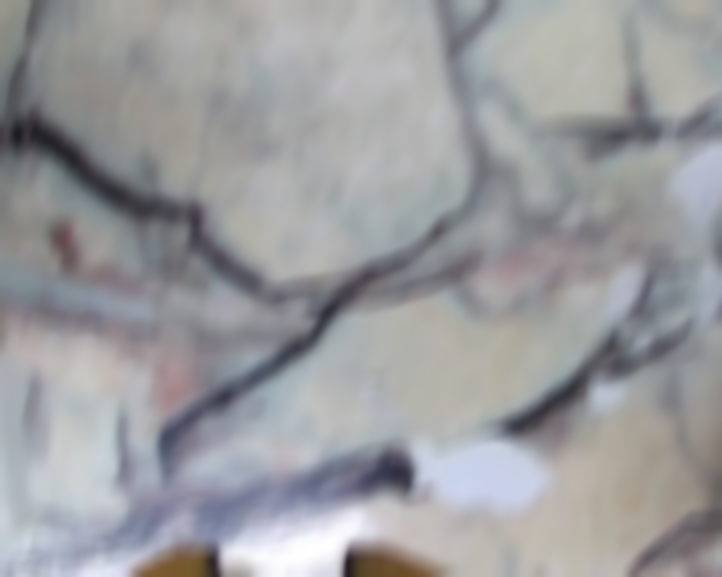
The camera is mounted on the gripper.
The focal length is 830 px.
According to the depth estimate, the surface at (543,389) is 8.7 inches from the camera.
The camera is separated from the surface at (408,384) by 7.8 inches.
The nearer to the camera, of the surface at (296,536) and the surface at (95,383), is the surface at (95,383).
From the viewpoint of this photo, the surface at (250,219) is 6.8 inches away.
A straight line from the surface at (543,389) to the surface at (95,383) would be 4.7 inches long.
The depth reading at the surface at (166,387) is 6.6 inches.
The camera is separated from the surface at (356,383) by 7.5 inches.
